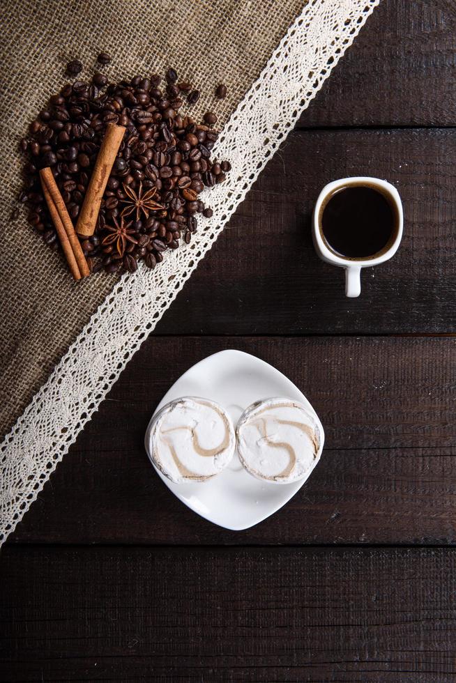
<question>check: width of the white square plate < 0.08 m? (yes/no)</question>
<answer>no</answer>
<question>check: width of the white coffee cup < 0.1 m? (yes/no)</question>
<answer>yes</answer>
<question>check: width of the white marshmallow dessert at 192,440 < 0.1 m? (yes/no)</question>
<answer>yes</answer>
